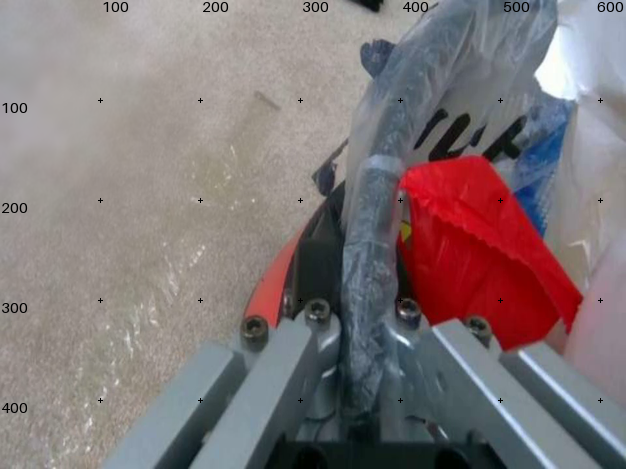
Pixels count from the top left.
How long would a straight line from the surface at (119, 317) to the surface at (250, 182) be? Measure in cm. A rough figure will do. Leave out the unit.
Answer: 19
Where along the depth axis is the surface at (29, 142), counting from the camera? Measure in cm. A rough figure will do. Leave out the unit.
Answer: 34
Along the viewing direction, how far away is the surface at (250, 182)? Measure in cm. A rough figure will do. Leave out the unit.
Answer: 42
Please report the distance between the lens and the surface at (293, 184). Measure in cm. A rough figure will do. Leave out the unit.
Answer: 45
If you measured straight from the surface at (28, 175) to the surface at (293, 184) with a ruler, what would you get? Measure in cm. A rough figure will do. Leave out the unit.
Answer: 30
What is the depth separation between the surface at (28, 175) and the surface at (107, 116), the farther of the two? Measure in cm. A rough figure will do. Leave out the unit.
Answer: 5
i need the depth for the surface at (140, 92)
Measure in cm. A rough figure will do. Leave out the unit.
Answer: 41
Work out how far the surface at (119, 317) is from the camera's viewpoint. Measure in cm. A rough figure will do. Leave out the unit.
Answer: 31
